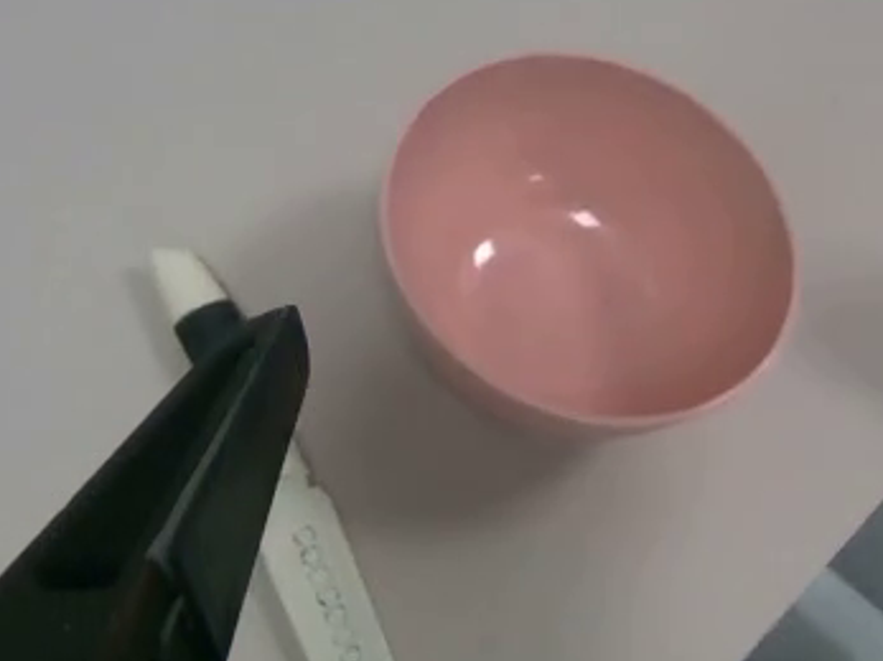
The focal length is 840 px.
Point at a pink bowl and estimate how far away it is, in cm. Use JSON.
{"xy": [586, 222], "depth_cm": 37.2}
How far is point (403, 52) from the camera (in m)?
0.405
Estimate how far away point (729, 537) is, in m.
0.339
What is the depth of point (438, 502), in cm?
31.4
